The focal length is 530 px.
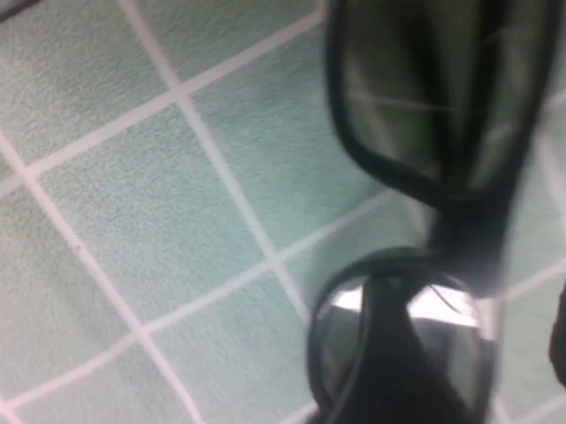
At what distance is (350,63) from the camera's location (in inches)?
5.06

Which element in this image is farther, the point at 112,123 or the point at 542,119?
the point at 542,119

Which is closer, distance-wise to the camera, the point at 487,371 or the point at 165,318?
the point at 165,318

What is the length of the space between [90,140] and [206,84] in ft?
0.096

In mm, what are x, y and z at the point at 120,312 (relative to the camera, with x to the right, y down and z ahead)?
(-39, 24, 134)

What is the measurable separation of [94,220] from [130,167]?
0.051 feet

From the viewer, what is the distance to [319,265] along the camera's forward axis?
0.142 meters

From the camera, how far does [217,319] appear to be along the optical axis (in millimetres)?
140

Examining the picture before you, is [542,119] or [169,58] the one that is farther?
[542,119]

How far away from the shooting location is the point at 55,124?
0.391 ft

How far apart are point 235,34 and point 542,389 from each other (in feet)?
0.470

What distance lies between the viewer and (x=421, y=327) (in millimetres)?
151

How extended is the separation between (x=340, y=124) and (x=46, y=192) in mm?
71

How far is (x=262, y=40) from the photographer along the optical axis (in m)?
0.123

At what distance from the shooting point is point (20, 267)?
12.6cm

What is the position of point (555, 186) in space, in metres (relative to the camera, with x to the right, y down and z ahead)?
(0.078, -0.009, 0.150)

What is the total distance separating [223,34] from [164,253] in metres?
0.054

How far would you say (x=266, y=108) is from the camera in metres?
0.128

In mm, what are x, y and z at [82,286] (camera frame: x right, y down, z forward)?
(-47, 17, 131)

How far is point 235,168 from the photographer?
130mm

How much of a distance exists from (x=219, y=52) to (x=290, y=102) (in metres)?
0.020
